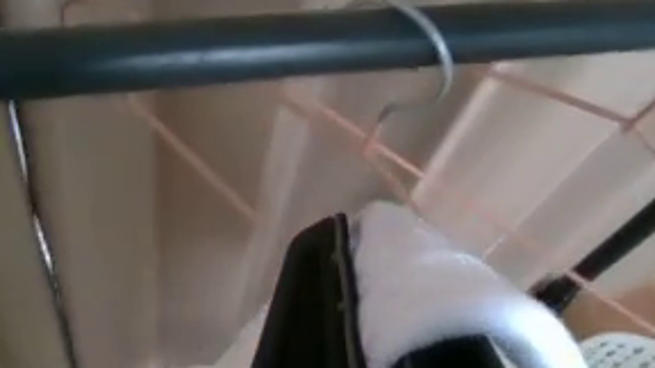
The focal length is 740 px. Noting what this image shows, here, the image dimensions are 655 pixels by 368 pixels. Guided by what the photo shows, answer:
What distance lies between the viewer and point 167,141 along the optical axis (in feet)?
2.348

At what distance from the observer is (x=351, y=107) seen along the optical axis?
0.742 meters

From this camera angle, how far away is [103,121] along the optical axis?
620 millimetres

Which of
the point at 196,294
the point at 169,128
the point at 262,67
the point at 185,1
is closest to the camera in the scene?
the point at 262,67

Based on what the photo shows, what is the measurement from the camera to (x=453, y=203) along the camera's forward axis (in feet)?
3.348

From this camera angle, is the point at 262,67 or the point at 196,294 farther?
the point at 196,294

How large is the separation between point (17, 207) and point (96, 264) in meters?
0.148

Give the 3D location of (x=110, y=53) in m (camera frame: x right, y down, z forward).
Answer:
(-0.064, -0.038, 0.223)

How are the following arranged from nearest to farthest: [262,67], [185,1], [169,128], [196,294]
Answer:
[262,67], [185,1], [169,128], [196,294]

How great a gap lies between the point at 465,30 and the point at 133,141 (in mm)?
477

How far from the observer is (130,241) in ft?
2.669

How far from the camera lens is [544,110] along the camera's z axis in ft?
2.805

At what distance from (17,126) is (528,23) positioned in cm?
43.1

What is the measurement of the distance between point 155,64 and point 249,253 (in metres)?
0.632

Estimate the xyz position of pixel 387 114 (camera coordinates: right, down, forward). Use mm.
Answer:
(56, -65, 725)

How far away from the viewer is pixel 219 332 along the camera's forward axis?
3.403 feet

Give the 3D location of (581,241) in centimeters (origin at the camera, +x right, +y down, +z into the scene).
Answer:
(39.7, 9.2, 118.5)

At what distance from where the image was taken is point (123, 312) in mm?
931

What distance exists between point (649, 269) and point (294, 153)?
1113 mm

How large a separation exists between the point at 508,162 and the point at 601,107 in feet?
0.480

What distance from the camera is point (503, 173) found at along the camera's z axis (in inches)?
38.00

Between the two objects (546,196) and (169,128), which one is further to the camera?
(546,196)
